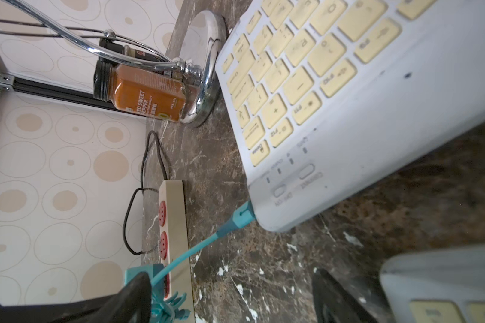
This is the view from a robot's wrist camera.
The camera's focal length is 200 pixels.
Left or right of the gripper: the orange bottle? left
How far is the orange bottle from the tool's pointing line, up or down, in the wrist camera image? up by 5.1 cm
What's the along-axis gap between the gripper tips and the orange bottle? 19.6 cm
